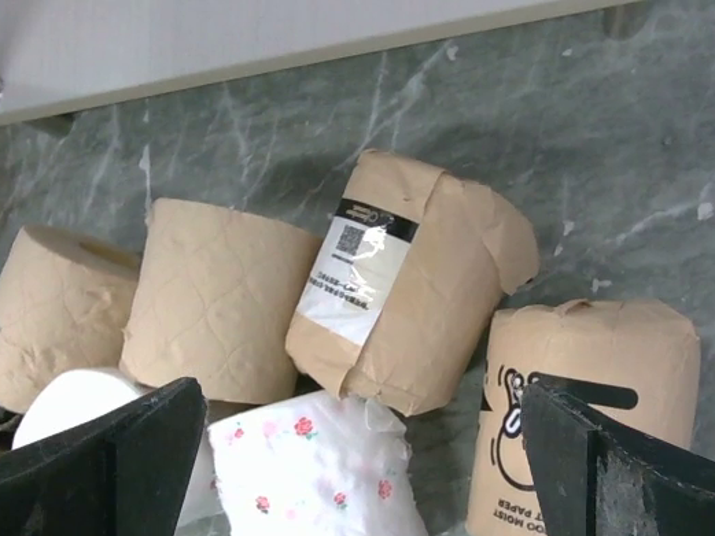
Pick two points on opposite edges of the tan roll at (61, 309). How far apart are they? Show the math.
Real size ≈ 12.3 cm
Edge pixels: (21, 411), (90, 238)
Size in pixels = √((90 - 21)² + (411 - 238)²) = 186 px
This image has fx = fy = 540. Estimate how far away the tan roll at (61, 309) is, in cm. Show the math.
Depth = focal length × real size / size in pixels = 540 × 12.3 / 186 = 35.7 cm
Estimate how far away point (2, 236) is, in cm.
49.6
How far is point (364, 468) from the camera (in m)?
0.290
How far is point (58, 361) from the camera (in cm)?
34.1
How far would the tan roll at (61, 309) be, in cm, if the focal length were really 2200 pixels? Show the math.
Depth = focal length × real size / size in pixels = 2200 × 12.3 / 186 = 145.5 cm
